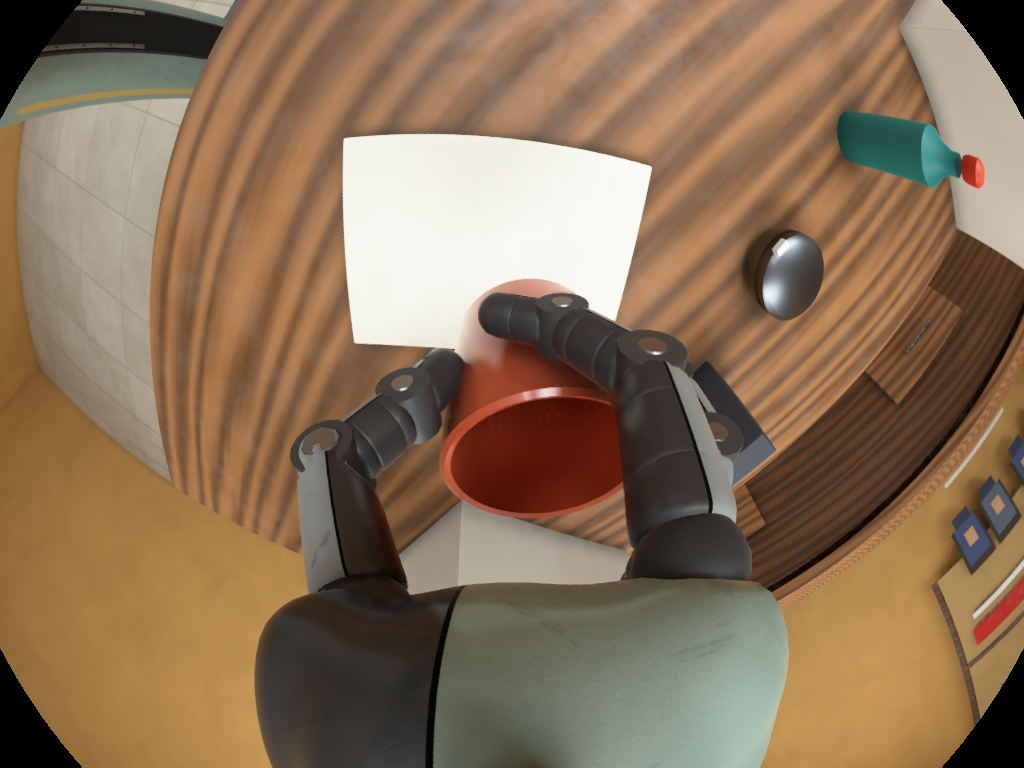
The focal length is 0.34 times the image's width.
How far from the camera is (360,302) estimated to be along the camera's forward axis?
30.2cm

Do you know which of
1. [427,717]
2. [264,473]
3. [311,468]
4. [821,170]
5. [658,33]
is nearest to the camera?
[427,717]

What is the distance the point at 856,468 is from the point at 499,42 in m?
1.72

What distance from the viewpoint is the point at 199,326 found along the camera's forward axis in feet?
1.00

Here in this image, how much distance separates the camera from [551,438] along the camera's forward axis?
18.0 cm

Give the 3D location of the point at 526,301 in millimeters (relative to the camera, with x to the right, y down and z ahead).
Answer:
(4, -25, 105)

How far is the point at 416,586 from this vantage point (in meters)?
0.49

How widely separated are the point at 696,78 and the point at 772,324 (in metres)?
0.30

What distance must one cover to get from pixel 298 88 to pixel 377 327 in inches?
9.82

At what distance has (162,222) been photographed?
22.1 cm

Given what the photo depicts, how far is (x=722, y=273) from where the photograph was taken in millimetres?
309

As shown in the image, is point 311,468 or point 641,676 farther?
point 311,468

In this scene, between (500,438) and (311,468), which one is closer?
(311,468)

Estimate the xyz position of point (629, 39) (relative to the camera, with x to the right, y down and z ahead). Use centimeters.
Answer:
(9.8, -28.8, 17.5)

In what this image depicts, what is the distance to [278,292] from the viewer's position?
0.30 meters

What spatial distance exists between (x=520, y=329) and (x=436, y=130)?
0.23 m

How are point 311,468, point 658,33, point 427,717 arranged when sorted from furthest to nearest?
point 658,33
point 311,468
point 427,717

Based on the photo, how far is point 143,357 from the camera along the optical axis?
3.770 feet

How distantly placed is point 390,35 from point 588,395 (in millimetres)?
318

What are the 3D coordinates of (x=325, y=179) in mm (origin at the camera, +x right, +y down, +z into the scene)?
(-165, -181, 239)

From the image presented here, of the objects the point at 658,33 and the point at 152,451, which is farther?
the point at 152,451

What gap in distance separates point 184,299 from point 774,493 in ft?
6.35

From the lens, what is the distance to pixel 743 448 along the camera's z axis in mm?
283
